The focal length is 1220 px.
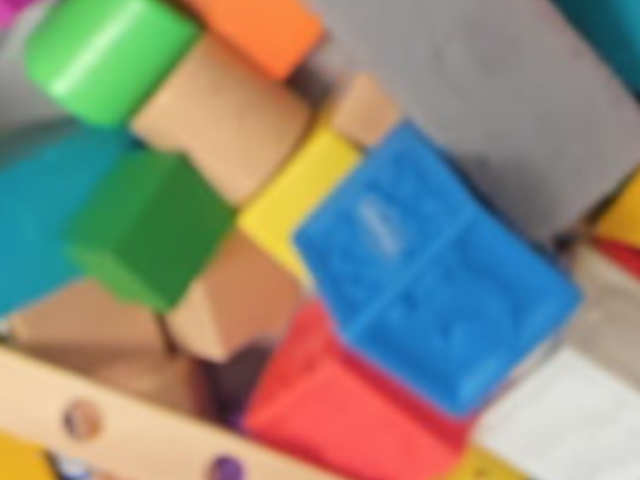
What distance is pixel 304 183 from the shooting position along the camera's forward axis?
39.0 centimetres

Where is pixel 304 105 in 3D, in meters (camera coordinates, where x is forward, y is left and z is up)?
(0.398, 0.005, 0.044)

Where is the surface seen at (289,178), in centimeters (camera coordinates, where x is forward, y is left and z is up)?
(38.9, 1.0, 2.0)

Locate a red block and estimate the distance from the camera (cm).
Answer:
[350,408], 39.2 cm

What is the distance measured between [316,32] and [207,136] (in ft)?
0.16

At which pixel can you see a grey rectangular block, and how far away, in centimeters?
[452, 20], 33.5 centimeters

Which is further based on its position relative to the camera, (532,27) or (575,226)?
(575,226)

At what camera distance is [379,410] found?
0.39 m

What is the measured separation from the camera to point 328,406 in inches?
15.52

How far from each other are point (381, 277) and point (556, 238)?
0.09 m

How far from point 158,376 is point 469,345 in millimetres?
128

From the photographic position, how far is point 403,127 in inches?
14.36

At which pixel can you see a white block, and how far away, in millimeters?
(602,408), 397 millimeters

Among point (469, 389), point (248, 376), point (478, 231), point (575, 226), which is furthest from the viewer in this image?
point (248, 376)

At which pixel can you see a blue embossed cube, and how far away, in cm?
(432, 270), 33.3 cm

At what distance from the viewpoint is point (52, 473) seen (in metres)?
0.46

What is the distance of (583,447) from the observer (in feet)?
1.34

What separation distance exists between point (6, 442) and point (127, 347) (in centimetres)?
5.6

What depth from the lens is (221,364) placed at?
45.6cm

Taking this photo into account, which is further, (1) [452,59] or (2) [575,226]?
(2) [575,226]

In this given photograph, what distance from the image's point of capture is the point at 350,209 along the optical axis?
1.195 feet
